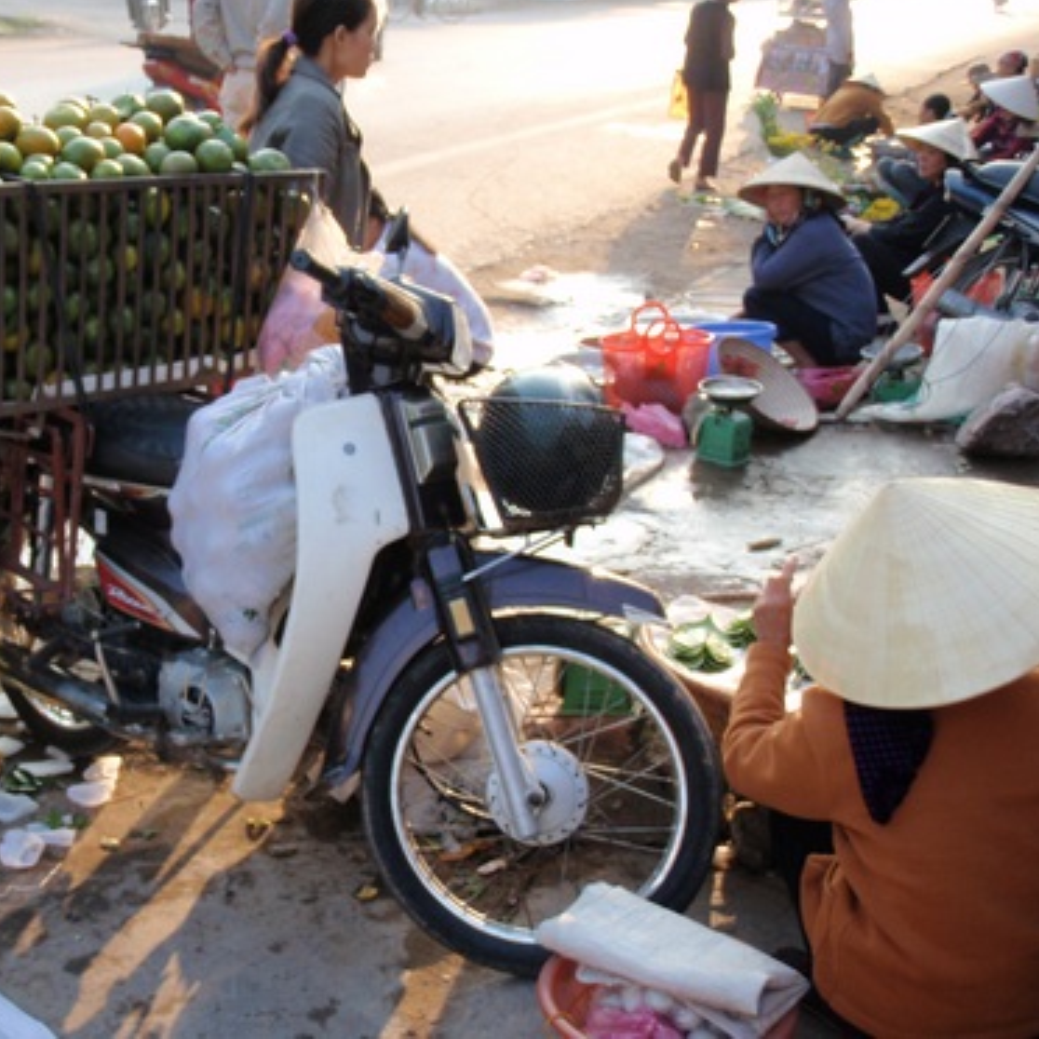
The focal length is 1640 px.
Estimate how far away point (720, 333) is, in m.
7.105
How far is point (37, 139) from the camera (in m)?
3.523
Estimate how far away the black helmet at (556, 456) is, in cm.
309.0
